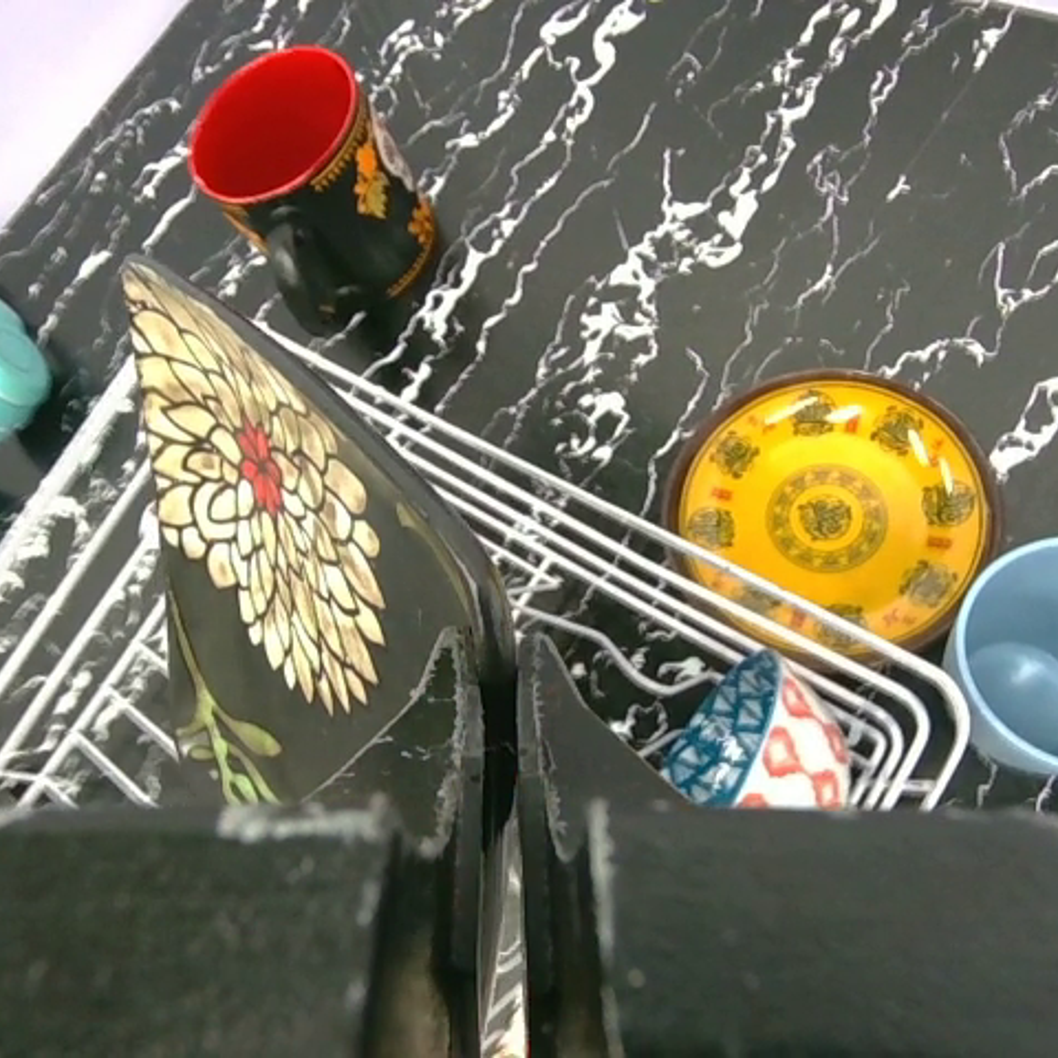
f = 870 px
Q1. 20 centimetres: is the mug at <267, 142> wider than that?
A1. no

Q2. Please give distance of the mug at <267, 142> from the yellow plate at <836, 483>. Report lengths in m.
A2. about 0.385 metres

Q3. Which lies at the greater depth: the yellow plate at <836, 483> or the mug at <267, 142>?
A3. the mug

